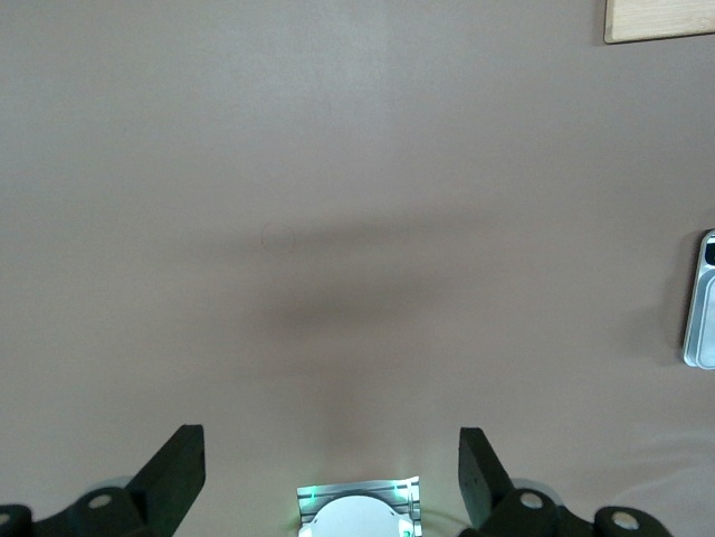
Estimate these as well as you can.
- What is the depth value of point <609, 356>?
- 63.0 centimetres
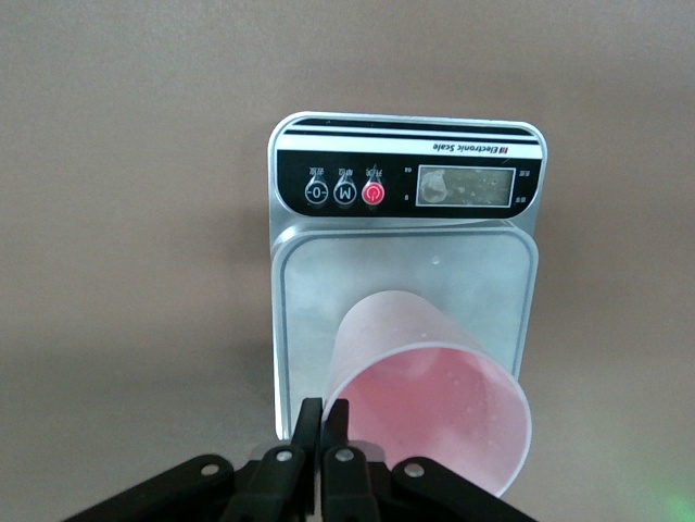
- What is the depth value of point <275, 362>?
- 23.2 centimetres
